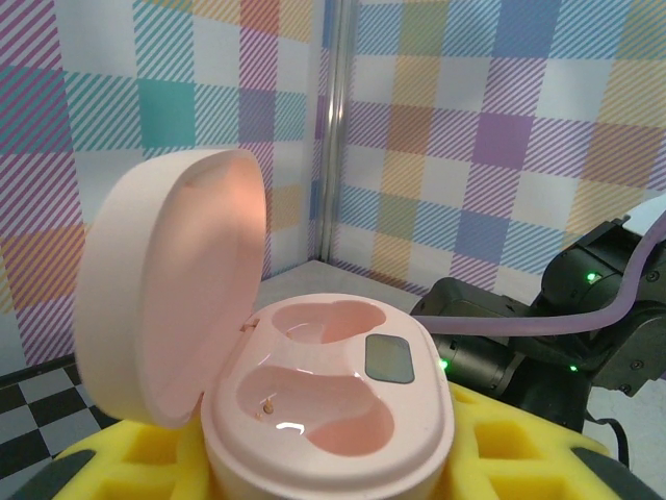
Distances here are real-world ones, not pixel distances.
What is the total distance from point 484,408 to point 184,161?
6.5 centimetres

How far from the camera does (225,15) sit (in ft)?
1.969

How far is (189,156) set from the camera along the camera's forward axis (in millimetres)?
63

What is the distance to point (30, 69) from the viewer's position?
1.393 feet

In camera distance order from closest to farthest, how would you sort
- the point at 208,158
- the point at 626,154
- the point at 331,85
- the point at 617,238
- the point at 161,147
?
the point at 208,158 < the point at 617,238 < the point at 161,147 < the point at 626,154 < the point at 331,85

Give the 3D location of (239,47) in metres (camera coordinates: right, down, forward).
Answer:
(-0.137, -0.320, 0.637)

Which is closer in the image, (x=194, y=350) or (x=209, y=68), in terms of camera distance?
(x=194, y=350)

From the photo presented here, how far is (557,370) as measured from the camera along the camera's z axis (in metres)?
0.256

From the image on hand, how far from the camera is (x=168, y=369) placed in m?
0.061

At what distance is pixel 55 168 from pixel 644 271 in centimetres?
55.6

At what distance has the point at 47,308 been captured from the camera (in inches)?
19.55

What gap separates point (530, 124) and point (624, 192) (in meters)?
0.178

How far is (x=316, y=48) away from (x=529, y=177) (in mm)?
462

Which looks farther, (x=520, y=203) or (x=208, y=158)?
(x=520, y=203)

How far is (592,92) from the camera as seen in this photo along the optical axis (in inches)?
24.34

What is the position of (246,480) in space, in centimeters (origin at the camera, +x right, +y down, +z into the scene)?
(-1.0, 2.9, 5.1)

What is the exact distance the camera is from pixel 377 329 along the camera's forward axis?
0.084 metres

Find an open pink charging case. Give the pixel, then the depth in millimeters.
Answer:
(328, 401), 67 millimeters
